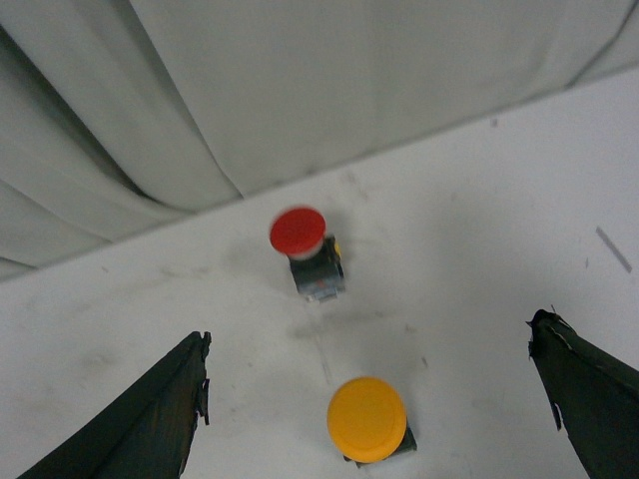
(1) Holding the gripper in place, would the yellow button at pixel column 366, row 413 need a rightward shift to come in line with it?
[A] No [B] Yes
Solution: [A] No
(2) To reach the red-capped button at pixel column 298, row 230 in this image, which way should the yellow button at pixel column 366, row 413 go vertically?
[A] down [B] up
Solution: [B] up
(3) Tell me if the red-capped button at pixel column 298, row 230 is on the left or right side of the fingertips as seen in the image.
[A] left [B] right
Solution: [A] left
